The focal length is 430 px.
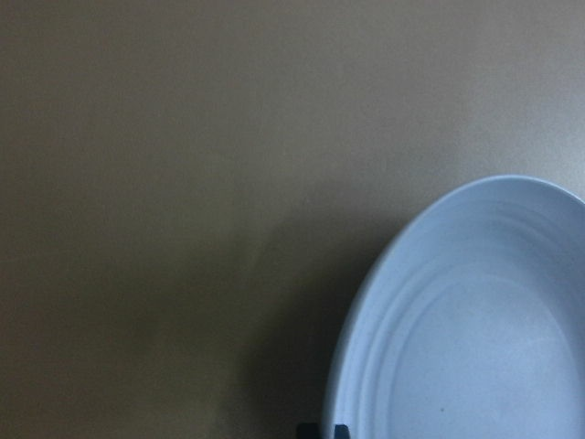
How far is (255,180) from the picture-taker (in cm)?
19.0

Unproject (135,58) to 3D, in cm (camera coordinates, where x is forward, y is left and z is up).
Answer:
(17.6, 6.5, 6.8)

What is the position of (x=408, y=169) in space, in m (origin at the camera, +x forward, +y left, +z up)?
(0.222, -0.060, 0.027)

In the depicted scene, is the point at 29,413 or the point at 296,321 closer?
the point at 29,413

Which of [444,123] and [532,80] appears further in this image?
[532,80]

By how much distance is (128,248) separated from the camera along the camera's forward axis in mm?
166

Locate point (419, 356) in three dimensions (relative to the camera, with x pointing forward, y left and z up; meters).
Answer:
(0.193, -0.057, -0.061)

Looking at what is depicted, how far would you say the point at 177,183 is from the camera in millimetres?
177

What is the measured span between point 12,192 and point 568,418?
0.938 ft

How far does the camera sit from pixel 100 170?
0.166 m

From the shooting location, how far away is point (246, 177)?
0.618 feet

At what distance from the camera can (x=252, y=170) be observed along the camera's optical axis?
0.190m

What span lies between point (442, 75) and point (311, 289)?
0.469ft

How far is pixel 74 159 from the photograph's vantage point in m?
0.163

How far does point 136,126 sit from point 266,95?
0.196 feet

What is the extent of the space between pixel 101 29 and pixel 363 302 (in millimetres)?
153

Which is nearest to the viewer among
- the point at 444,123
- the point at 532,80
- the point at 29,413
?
the point at 29,413

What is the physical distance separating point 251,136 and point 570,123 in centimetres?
21.9

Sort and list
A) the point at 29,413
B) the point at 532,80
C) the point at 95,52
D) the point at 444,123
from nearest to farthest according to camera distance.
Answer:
the point at 29,413, the point at 95,52, the point at 444,123, the point at 532,80

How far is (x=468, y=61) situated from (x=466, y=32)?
0.018 metres

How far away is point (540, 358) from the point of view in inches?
8.92

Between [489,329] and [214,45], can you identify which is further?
[489,329]

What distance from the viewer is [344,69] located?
0.214 meters
